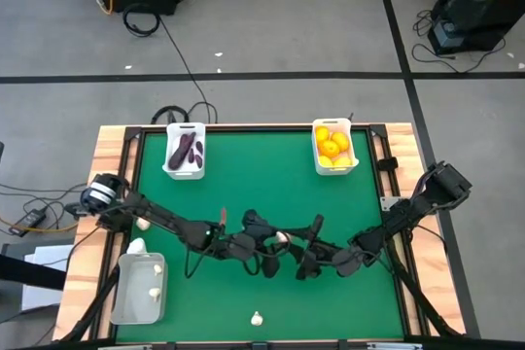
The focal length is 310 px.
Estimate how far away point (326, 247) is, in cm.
81.3
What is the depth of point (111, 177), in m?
0.694
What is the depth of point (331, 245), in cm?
82.0
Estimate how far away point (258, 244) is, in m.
0.779
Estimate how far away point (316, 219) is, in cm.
79.9
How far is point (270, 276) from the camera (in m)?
0.784
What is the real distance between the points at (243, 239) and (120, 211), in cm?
27.8
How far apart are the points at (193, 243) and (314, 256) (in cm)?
29.4
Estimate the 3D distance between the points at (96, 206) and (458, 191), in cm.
78.0
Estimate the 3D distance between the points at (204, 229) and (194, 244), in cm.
4.2
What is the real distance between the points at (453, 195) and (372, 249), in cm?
22.3
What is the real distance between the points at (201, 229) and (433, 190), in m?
0.551
